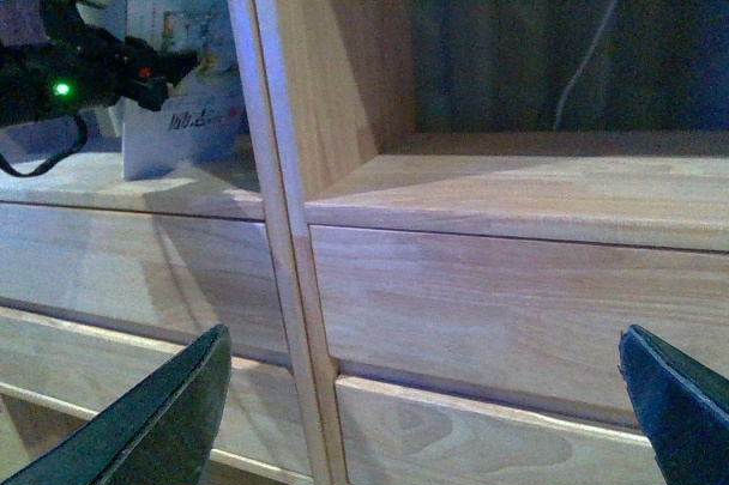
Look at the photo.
how far is the drawer fronts seen at [514, 303] off the gripper centerline, left or right?
87 mm right

Quick check: fingertips to the drawer fronts seen at [514, 303], along the approach axis, how far?
200 mm

